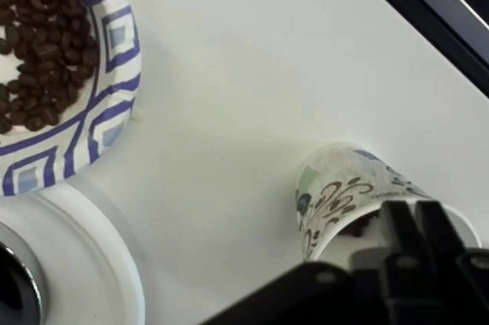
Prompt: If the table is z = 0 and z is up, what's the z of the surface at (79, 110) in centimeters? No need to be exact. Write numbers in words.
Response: two centimetres

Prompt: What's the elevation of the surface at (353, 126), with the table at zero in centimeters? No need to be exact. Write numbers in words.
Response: zero centimetres

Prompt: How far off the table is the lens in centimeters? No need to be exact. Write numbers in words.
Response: thirty-three centimetres

